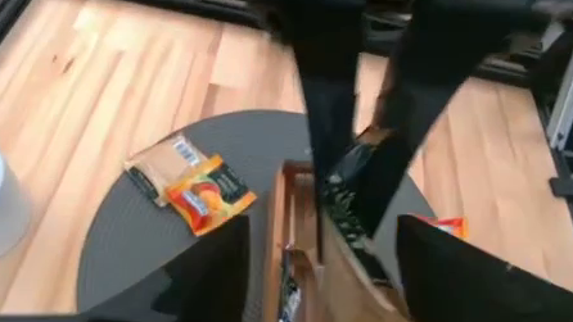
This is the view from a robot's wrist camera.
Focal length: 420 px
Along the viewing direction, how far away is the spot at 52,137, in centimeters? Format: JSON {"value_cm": 43.3}
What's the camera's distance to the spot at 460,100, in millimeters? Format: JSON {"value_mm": 590}
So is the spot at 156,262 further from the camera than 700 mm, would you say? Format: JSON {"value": false}
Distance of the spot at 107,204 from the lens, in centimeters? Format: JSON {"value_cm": 40.4}
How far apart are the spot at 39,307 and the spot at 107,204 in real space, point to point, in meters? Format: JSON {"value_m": 0.105}
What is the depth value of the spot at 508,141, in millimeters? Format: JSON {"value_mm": 565}
